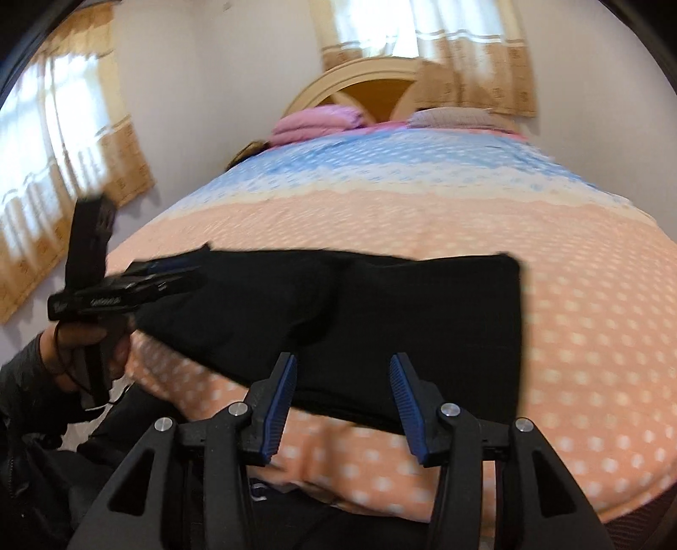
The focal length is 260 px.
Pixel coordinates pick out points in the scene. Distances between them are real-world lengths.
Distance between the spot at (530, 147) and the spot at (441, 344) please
Approximately 1.12 m.
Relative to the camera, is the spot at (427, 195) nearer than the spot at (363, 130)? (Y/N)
Y.
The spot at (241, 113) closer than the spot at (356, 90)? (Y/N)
N.
